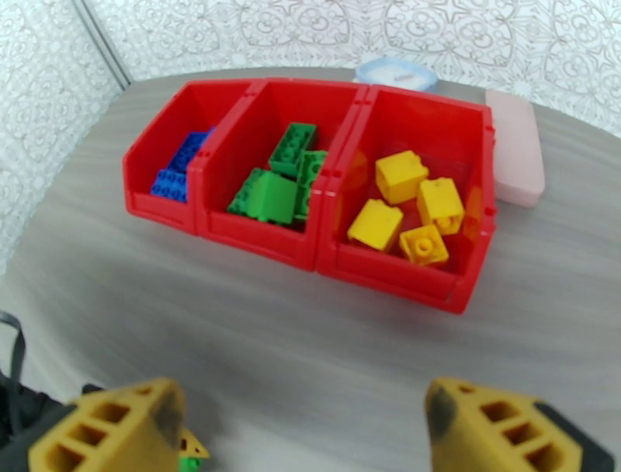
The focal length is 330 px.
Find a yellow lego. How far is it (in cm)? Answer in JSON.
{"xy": [400, 172], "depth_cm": 27.8}
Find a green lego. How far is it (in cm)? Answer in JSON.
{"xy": [272, 194], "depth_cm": 27.7}
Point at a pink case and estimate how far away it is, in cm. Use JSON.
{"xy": [518, 161], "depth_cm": 26.7}
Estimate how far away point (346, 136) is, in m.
0.252
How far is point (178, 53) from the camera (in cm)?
54.0
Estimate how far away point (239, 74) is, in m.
0.492
